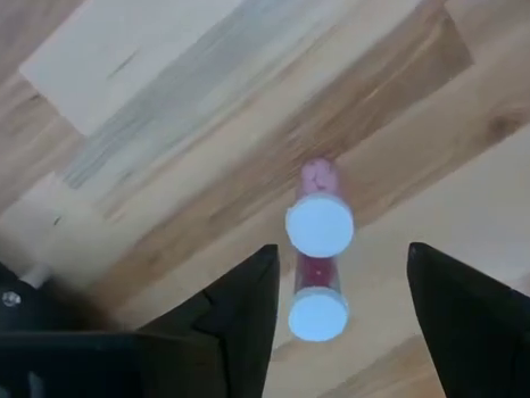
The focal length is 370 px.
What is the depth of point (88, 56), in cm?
17.9
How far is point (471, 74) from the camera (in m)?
0.181
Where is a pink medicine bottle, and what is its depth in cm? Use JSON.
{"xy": [320, 220], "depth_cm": 13.3}
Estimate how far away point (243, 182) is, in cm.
20.5
